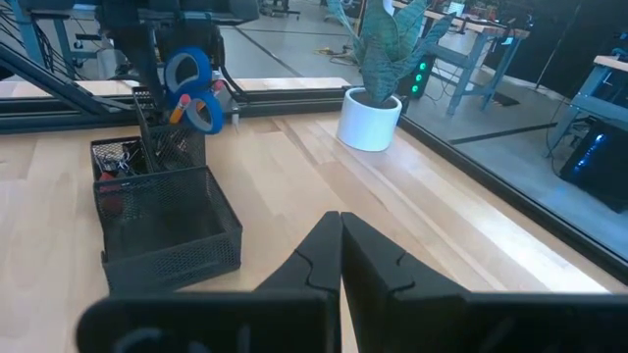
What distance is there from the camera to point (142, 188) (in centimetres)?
30.9

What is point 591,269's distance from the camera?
380 millimetres

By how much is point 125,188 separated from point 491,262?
1.294ft

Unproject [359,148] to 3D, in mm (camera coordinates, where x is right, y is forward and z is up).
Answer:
(76, 529, 46)

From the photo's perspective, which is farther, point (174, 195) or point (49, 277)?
point (174, 195)

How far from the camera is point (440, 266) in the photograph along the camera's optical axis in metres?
0.34

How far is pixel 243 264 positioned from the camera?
0.994 ft

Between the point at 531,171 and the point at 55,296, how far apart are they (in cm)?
302.0

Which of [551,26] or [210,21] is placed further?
[551,26]

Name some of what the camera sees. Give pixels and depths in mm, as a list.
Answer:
- organizer [168,210]: 336 mm

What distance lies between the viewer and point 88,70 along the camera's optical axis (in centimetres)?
224.1

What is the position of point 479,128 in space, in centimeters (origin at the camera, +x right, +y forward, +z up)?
(162.3, 311.2, 46.6)

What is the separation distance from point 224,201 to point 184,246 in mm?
63

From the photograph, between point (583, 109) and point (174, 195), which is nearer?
point (174, 195)

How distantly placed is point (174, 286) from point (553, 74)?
4738 millimetres

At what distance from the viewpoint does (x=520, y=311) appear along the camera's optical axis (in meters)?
0.04

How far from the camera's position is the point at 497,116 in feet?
11.49

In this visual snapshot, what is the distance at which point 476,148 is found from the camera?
272.6 cm
